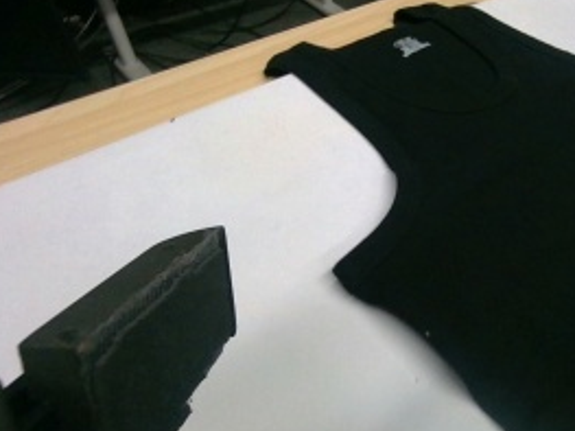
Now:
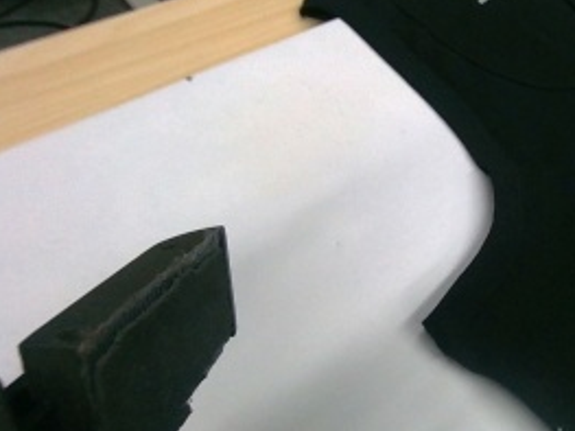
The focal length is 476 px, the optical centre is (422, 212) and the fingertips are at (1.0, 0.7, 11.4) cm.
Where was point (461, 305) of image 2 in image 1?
[364, 259]
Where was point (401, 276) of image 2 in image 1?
[322, 244]
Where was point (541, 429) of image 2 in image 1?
[416, 337]
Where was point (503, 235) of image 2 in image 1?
[402, 212]
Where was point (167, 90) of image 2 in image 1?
[154, 129]
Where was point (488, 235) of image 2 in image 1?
[389, 212]
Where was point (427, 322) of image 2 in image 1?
[336, 271]
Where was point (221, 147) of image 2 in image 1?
[193, 165]
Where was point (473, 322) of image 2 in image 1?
[373, 271]
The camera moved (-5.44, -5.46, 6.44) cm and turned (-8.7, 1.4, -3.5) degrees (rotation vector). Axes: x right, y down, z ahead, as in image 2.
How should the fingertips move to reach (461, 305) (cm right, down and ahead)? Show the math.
Same point in image 1: (364, 259)
Lens distortion: small
Corrected for the turn = (364, 259) rotated by (8.7, -1.4, 3.5) degrees = (352, 183)
Shift in y = 183 - 305 = -122 px
Pixels from centre = 183 - 212 = -29 px
Depth = (focal length * move down - pixels from centre * move ahead) / shift = (476 * (-5.46) - (-29) * 6.44) / (-122) = (-2598.96 - (-186.76)) / (-122) = -2412.2 / (-122) = 19.8 cm
Right of the camera = (x - centre x) * depth / focal length = (461 - 422) * 19.8 / 476 = 1.6 cm
Down from the camera = (y - centre y) * depth / focal length = (305 - 212) * 19.8 / 476 = 3.9 cm
Offset = (right, down, depth) - fingertips = (1.6, 3.9, 19.8) - (1.0, 0.7, 11.4) = (0.6, 3.2, 8.4) cm
If I closed now, would that point be between the fingertips? no
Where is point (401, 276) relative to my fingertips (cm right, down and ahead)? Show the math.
Same point in image 1: (322, 244)
Lens distortion: small
Corrected for the turn = (322, 244) rotated by (8.7, -1.4, 3.5) degrees = (310, 165)
Shift in y = 165 - 276 = -111 px
Pixels from centre = 165 - 212 = -47 px
Depth = (focal length * move down - pixels from centre * move ahead) / shift = (476 * (-5.46) - (-47) * 6.44) / (-111) = (-2598.96 - (-302.68)) / (-111) = -2296.28 / (-111) = 20.7 cm
Right of the camera = (x - centre x) * depth / focal length = (401 - 422) * 20.7 / 476 = -0.9 cm
Down from the camera = (y - centre y) * depth / focal length = (276 - 212) * 20.7 / 476 = 2.8 cm
Offset = (right, down, depth) - fingertips = (-0.9, 2.8, 20.7) - (1.0, 0.7, 11.4) = (-1.9, 2.1, 9.3) cm
If I closed now, would that point be between the fingertips? no
